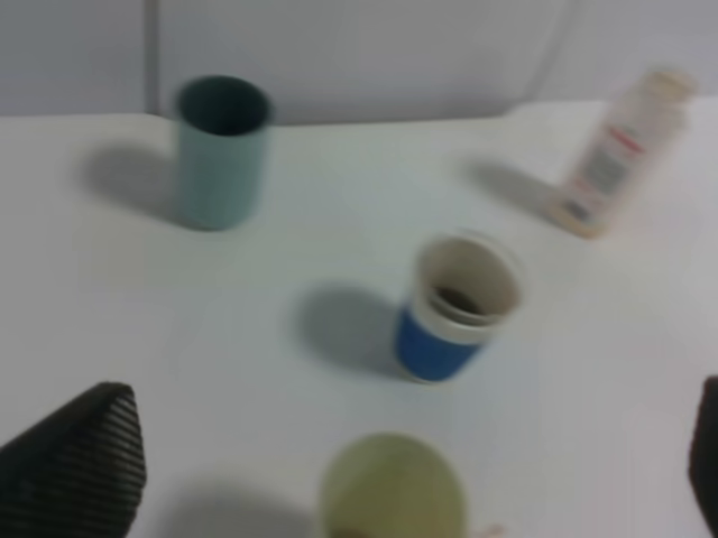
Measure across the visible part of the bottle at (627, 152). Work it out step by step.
Actual size ≈ 4.8 cm
Endpoints: (598, 130), (647, 167)
Size in pixels = √((647 − 598)² + (167 − 130)²) = 61 px
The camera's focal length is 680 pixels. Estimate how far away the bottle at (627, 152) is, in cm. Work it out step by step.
Distance = focal length × actual size / size in pixels = 680 × 4.8 / 61 = 53.5 cm
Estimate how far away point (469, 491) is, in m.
0.435
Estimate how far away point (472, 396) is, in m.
0.489
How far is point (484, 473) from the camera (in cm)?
44.7
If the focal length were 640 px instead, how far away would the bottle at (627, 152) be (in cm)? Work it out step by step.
Distance = focal length × actual size / size in pixels = 640 × 4.8 / 61 = 50.4 cm
